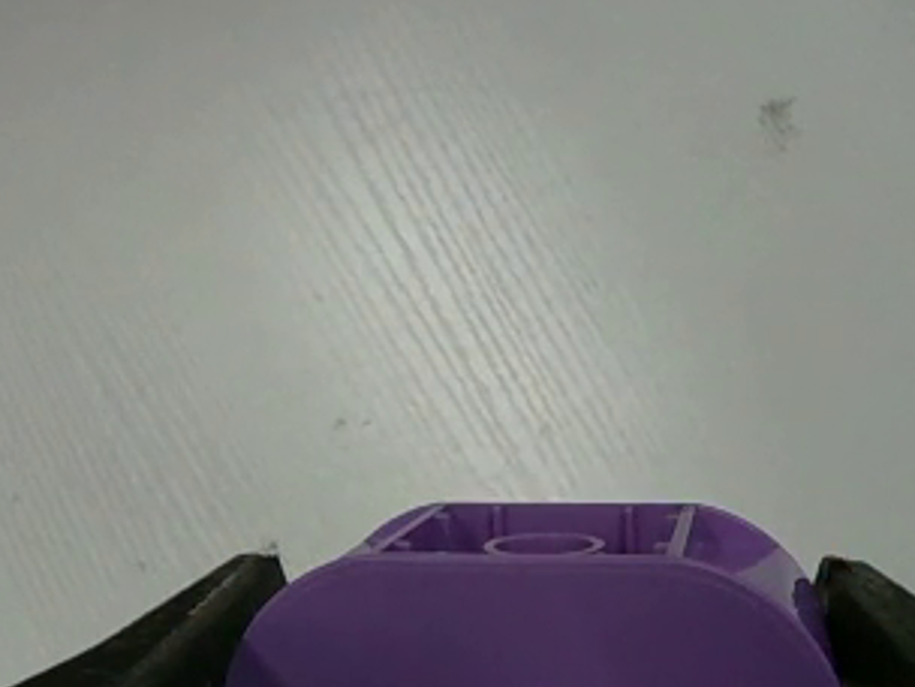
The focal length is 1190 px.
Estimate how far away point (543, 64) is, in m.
0.390
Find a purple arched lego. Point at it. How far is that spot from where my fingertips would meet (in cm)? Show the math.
Where the fingertips would meet: at (543, 583), depth ≈ 14.9 cm
Purple arched lego: at (537, 637), depth ≈ 11.4 cm
Forward = object depth − fingertip depth = 11.4 − 14.9 = -3.5 cm
Right of the fingertips ≈ -0.1 cm
Down from the fingertips ≈ 0.0 cm
Straight-line distance = √(forward² + right² + down²) = √((-3.5)² + (-0.1)² + 0.0²) = 3.5 cm
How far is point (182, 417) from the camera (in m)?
0.342
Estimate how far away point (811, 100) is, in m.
0.400
